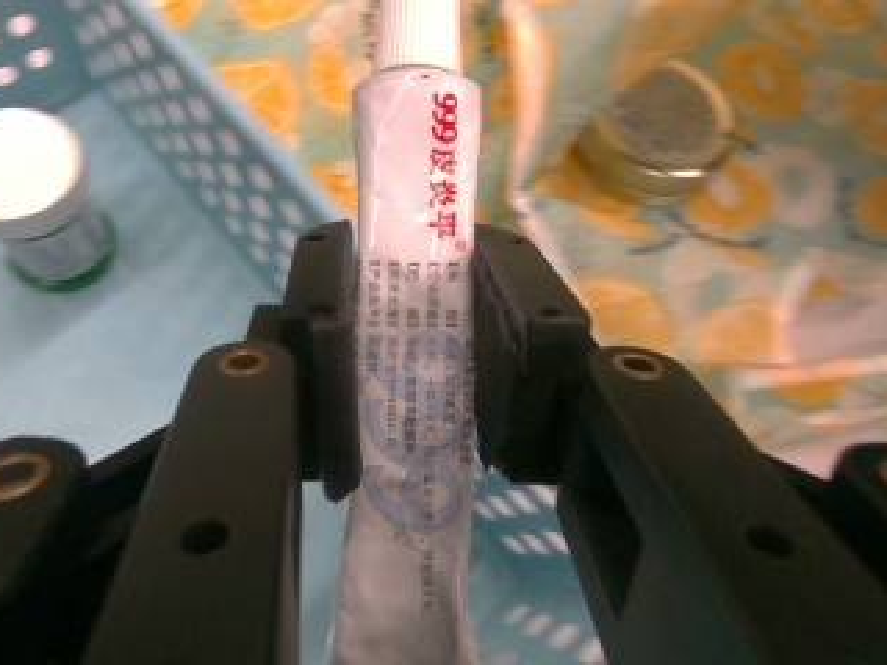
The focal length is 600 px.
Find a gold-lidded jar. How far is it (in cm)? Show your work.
Position in the image: (655, 142)
Endpoints: (603, 187), (720, 90)
Apparent size = sqrt((720 - 603)^2 + (187 - 90)^2) = 152 px
True size ≈ 6.9 cm
Depth = focal length * true size / apparent size = 600 * 6.9 / 152 = 27.2 cm
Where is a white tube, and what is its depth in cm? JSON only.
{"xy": [403, 624], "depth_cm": 10.0}
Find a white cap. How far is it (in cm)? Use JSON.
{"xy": [422, 48], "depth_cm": 9.2}
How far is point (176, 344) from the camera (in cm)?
22.5
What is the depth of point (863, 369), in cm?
26.1
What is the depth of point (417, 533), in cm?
10.1
